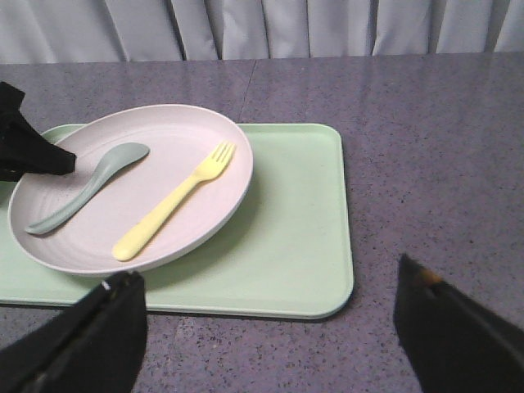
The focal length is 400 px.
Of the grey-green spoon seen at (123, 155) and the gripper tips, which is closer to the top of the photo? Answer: the grey-green spoon seen at (123, 155)
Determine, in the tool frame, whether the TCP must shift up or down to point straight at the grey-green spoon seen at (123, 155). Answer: down
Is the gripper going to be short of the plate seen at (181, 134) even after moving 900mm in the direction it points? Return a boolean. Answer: false
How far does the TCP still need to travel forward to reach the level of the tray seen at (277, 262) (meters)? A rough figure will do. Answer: 0.20m
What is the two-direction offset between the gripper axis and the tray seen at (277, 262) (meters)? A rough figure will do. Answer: 0.01m right, then 0.11m down
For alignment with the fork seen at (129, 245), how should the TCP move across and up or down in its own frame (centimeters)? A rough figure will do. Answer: 12cm left, then 11cm down
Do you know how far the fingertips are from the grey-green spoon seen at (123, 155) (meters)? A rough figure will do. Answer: 0.38m
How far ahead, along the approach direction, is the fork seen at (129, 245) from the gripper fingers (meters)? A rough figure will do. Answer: 0.22m
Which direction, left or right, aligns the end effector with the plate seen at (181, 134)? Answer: left
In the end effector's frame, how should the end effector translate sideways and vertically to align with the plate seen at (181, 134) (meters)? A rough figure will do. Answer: 0.10m left, then 0.04m down
